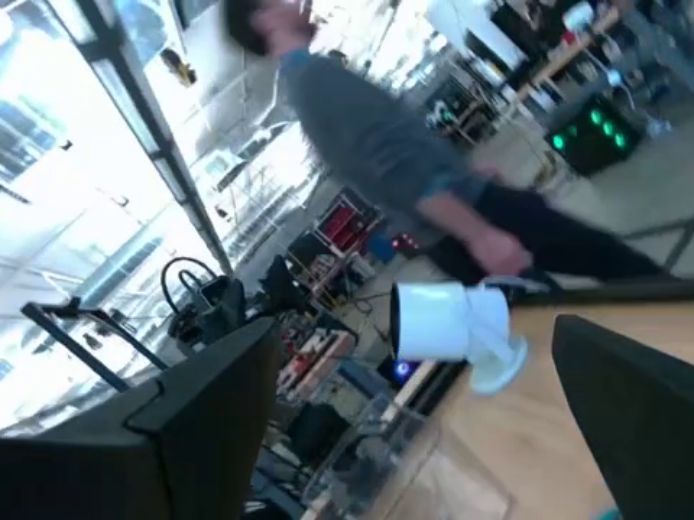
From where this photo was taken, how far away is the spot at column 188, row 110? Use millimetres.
~4114 mm

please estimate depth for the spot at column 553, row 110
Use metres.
~3.606 m

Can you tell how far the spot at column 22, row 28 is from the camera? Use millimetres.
~2034 mm

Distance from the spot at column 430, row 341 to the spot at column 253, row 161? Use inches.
~185.1 in

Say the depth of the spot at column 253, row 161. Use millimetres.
~5034 mm

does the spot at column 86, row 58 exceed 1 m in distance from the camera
Yep

